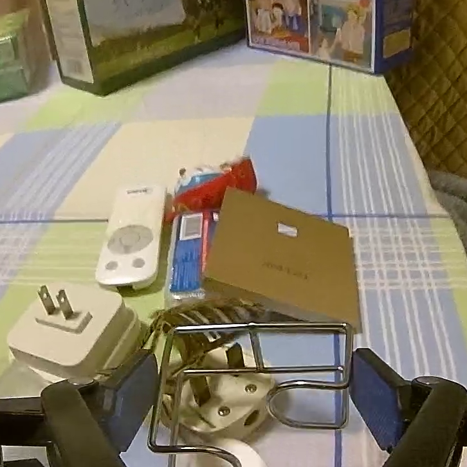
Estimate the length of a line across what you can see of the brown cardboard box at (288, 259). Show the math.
Actual size ≈ 8.8 cm
Edge pixels: (214, 238), (357, 280)
Size in pixels = sqrt((357 - 214)^2 + (280 - 238)^2) = 149 px
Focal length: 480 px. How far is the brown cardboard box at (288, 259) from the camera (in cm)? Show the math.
Depth = focal length * actual size / size in pixels = 480 * 8.8 / 149 = 28.3 cm
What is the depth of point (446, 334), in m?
0.251
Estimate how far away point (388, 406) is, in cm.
9.8
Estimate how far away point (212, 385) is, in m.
0.213
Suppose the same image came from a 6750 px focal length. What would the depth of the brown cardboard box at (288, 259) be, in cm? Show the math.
Depth = focal length * actual size / size in pixels = 6750 * 8.8 / 149 = 398.7 cm
